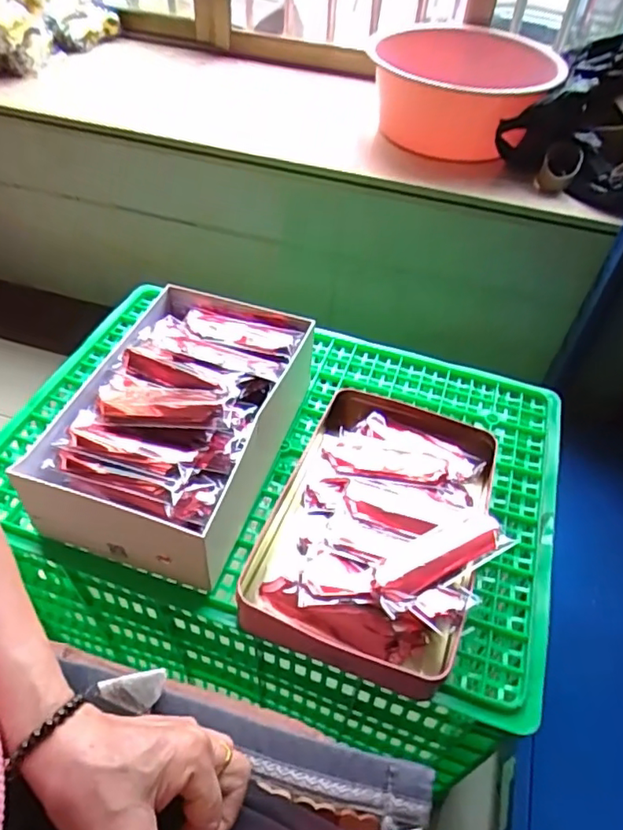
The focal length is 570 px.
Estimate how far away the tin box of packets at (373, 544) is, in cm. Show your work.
Endpoints: (442, 416), (326, 664)
Actual size ≈ 28.8 cm
Apparent size = √((442 - 326)² + (664 - 416)²) = 274 px
Depth = focal length × actual size / apparent size = 570 × 28.8 / 274 = 59.9 cm
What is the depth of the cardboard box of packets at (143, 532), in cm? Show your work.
Endpoints: (225, 297), (102, 558)
Actual size ≈ 32.7 cm
Apparent size = √((225 - 102)² + (558 - 297)²) = 289 px
Depth = focal length × actual size / apparent size = 570 × 32.7 / 289 = 64.5 cm
